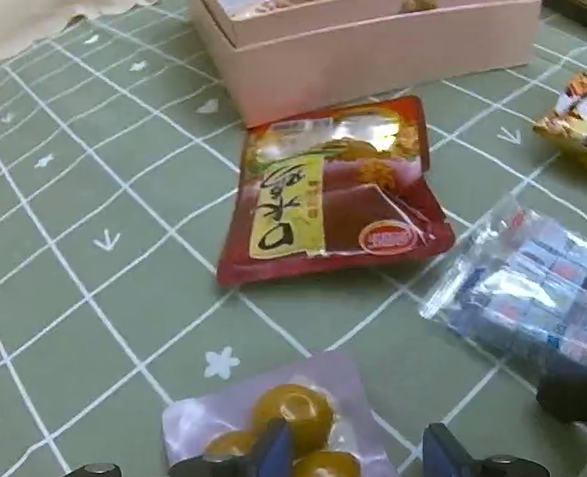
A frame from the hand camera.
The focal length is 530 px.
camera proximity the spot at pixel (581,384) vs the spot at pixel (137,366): The spot at pixel (581,384)
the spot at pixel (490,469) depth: 90 millimeters
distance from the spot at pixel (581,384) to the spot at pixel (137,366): 157 millimeters
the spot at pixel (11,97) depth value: 373 millimeters
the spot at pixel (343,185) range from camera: 221 millimeters
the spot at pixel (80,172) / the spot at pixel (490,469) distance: 264 millimeters
